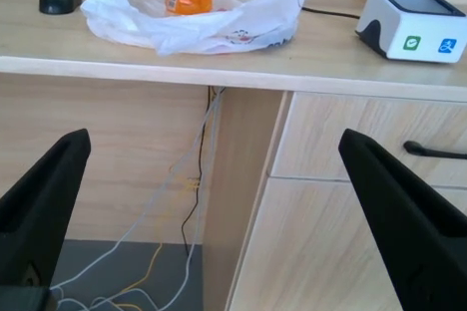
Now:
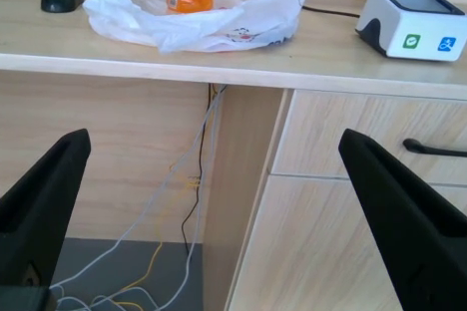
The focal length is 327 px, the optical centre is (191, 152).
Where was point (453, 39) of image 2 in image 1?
[454, 40]
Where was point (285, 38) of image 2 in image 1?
[285, 40]
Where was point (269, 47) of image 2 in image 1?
[269, 49]
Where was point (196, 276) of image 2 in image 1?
[195, 278]
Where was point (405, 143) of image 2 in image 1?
[406, 145]
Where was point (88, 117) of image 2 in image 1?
[87, 118]
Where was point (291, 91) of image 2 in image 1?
[291, 93]
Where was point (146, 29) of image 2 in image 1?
[144, 31]
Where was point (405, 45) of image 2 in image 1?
[405, 46]
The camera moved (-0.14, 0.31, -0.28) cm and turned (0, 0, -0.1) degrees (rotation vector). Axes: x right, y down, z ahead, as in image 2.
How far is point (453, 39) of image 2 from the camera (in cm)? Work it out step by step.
Match in image 1: (454, 40)
Lens distortion: small
Without the rotation = (454, 40) rotated by (0, 0, 0.1) degrees = (454, 40)
Disparity in x = 454 - 453 = 1 px, too small to triangulate
Estimated depth ~ 41.0 cm
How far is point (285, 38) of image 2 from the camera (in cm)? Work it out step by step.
Match in image 1: (285, 40)
Lens distortion: small
Without the rotation = (285, 40) rotated by (0, 0, 0.1) degrees = (285, 40)
Disparity in y = 40 - 38 = 2 px, too small to triangulate
Estimated depth ~ 44.7 cm
